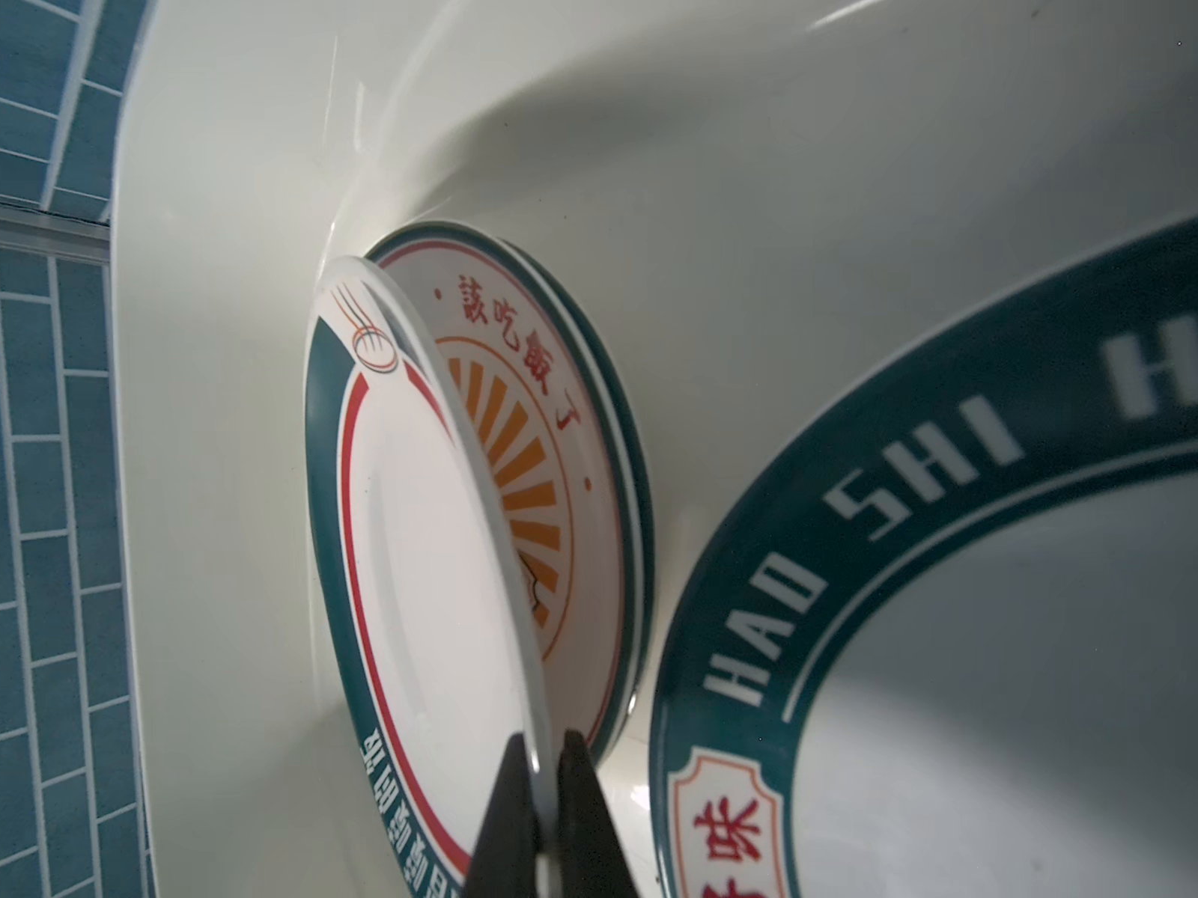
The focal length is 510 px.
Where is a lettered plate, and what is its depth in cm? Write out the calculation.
Pixel: (550, 347)
Endpoints: (457, 224), (637, 683)
Size in pixels = sqrt((637 - 457)**2 + (683 - 224)**2) = 493 px
Real size ~ 12.2 cm
Depth = focal length * real size / size in pixels = 510 * 12.2 / 493 = 12.6 cm
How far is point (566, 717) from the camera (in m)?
0.122
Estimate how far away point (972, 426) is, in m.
0.077
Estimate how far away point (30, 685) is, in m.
0.518
